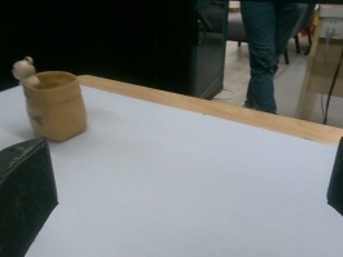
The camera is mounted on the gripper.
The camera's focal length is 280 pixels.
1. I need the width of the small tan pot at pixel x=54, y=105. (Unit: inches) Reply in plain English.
The estimated width of the small tan pot at pixel x=54, y=105 is 3.0 in.
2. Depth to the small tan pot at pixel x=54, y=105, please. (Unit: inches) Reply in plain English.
Seen from the camera, the small tan pot at pixel x=54, y=105 lies at a depth of 14.3 in.
